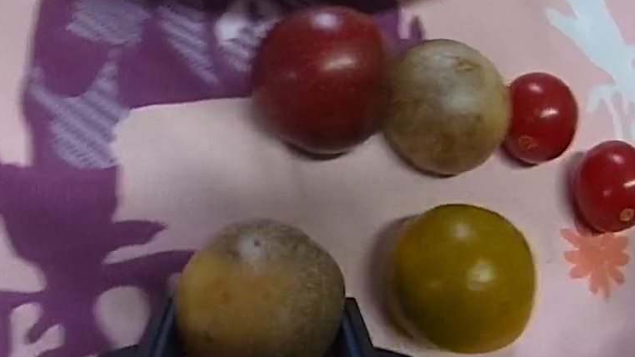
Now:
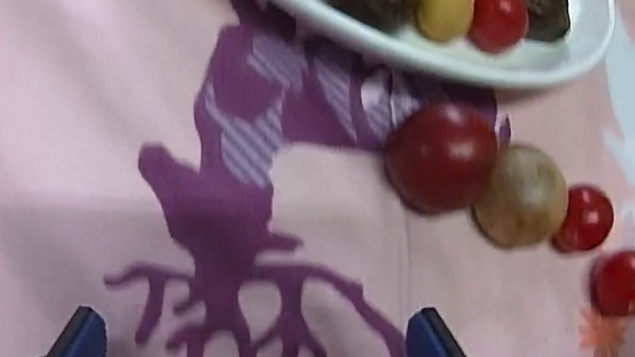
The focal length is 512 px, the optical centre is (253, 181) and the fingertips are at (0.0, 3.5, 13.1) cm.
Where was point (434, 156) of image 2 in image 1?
[303, 80]
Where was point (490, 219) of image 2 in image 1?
[408, 143]
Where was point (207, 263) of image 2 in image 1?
[56, 276]
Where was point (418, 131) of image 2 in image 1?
[278, 53]
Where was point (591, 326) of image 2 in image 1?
[580, 249]
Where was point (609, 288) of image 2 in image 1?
[593, 197]
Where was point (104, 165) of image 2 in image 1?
out of view
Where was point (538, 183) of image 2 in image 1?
[459, 85]
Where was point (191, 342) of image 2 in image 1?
out of view
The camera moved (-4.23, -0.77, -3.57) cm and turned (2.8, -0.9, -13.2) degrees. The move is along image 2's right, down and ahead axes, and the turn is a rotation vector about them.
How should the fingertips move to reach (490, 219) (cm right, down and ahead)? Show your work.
In image 1: (408, 143)
Lens distortion: too large to triangulate
Depth by eye ≈ 18.0 cm
Right of the camera ≈ 9.0 cm
Down from the camera ≈ 1.4 cm
Offset = (right, down, depth) - fingertips = (9.0, 1.4, 18.0) - (0.0, 3.5, 13.1) = (9.0, -2.1, 4.9) cm
Between the fingers? no
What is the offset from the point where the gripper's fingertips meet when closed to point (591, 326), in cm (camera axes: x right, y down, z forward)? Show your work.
In image 1: (580, 249)
Lens distortion: too large to triangulate
Depth by eye ≈ 18.3 cm
Right of the camera ≈ 14.9 cm
Down from the camera ≈ 6.4 cm
Offset = (right, down, depth) - fingertips = (14.9, 6.4, 18.3) - (0.0, 3.5, 13.1) = (14.9, 2.9, 5.2) cm
Between the fingers? no
